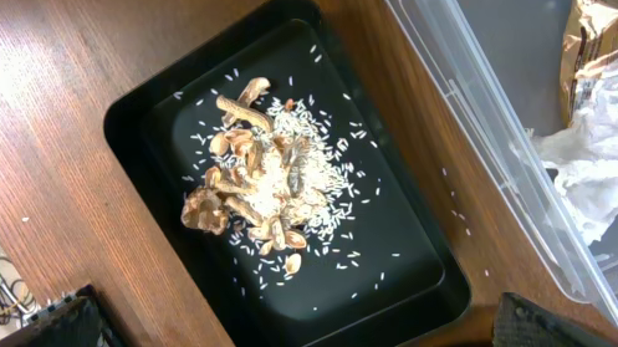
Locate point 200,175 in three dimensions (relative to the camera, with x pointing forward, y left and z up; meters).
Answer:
(0.344, 0.093, -0.002)

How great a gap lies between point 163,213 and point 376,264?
18.3 centimetres

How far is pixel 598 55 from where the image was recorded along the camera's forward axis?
27.3 centimetres

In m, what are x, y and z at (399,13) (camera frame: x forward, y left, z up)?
(0.307, -0.069, 0.122)

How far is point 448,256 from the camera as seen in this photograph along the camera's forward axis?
1.072 feet

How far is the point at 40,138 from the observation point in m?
0.352

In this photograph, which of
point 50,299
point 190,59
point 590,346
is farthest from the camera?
point 50,299

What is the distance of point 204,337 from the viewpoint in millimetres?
375

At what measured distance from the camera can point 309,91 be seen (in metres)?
0.323

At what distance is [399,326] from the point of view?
342 millimetres

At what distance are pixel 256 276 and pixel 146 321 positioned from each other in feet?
0.393

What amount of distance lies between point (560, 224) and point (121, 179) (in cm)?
33.3

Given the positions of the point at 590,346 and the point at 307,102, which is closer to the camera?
the point at 590,346

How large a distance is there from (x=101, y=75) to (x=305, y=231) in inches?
8.59

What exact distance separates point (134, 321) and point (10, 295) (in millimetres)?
1195

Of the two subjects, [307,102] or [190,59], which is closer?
[190,59]

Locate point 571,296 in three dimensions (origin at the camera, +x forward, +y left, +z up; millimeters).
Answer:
(335, -217, -102)

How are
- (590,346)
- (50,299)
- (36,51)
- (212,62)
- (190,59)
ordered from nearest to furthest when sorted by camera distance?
1. (590,346)
2. (190,59)
3. (212,62)
4. (36,51)
5. (50,299)

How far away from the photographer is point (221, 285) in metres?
0.356

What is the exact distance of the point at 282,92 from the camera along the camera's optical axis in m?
0.325

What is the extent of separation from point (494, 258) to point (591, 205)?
3.49 inches

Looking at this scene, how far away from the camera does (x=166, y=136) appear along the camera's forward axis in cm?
34.1
